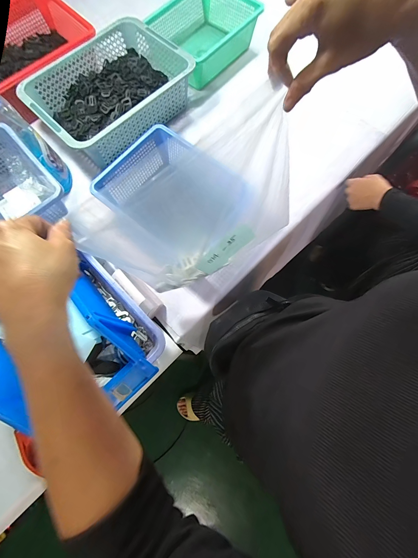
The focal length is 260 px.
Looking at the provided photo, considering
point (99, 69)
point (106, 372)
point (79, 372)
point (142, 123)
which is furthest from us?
point (99, 69)

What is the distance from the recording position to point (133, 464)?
0.190m

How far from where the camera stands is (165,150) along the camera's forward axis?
0.647m

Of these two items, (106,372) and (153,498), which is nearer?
(153,498)

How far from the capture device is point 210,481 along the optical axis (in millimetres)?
1148

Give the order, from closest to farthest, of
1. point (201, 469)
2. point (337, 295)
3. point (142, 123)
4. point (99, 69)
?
point (142, 123)
point (99, 69)
point (201, 469)
point (337, 295)

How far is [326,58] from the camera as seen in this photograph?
226 mm

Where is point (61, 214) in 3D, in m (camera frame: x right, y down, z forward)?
(-0.301, -0.131, 0.525)

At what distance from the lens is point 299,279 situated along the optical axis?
1.376m

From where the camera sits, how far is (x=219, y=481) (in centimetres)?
115.6

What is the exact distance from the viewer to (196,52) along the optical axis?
858 millimetres

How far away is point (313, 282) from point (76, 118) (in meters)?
1.216

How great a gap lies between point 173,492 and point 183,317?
972 mm

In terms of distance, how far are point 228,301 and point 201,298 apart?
0.274ft

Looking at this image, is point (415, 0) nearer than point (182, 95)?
Yes

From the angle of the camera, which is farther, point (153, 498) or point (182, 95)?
point (182, 95)

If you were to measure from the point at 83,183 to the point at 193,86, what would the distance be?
45.1 cm

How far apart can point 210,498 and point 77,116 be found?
1.494 metres

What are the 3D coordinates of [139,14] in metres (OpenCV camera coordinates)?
(-0.281, -1.063, 1.033)

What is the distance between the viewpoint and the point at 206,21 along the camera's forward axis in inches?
34.11

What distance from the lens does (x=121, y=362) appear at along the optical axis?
49.0 centimetres

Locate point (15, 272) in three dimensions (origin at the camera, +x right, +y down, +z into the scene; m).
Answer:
(-0.129, -0.004, 0.171)

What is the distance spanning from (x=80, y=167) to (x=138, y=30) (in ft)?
1.372
